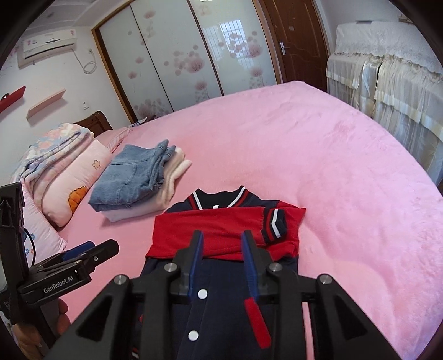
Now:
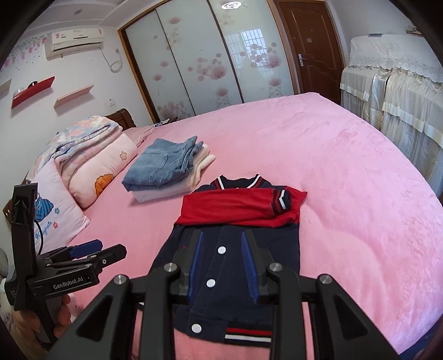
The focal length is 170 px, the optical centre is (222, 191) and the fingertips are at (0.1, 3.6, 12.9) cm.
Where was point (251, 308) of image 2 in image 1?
out of view
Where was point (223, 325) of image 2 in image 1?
out of view
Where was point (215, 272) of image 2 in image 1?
[196, 322]
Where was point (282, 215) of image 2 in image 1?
[276, 246]
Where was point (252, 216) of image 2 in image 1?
[237, 248]
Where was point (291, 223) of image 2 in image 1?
[288, 257]
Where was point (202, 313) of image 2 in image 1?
out of view
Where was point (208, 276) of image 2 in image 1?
[189, 327]
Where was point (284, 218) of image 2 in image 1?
[279, 251]
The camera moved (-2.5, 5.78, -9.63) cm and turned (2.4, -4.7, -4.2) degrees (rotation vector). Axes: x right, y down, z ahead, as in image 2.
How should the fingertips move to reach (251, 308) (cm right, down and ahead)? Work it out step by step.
In image 1: out of view, so can't triangulate
Depth by eye: about 22.5 cm
Right of the camera: about 4.7 cm
Down from the camera: about 19.1 cm
Offset = (right, down, depth) - fingertips = (4.7, 19.1, 22.5) - (0.1, 3.6, 12.9) = (4.6, 15.5, 9.6) cm
Would closing now pinch that exact spot? no
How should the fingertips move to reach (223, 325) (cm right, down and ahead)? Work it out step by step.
In image 1: out of view, so can't triangulate
Depth by eye: about 21.2 cm
Right of the camera: about 0.1 cm
Down from the camera: about 21.7 cm
Offset = (right, down, depth) - fingertips = (0.1, 21.7, 21.2) - (0.1, 3.6, 12.9) = (0.0, 18.1, 8.3) cm
Would closing now pinch that exact spot? no
